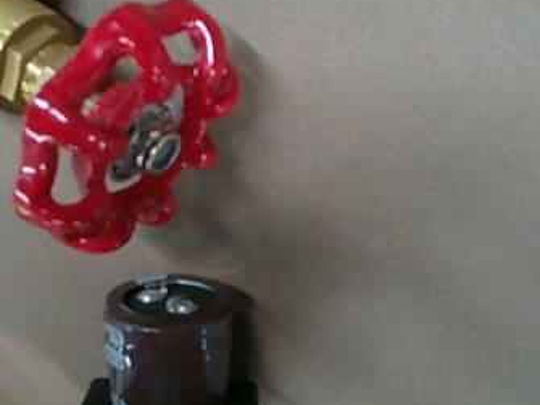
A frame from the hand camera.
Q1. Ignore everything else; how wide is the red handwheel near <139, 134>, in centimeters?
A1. 4.6

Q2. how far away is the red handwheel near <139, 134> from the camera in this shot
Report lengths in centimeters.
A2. 10.9

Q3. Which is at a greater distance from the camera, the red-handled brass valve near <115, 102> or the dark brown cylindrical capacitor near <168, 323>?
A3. dark brown cylindrical capacitor

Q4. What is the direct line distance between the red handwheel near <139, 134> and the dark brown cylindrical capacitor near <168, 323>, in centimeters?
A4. 4.4

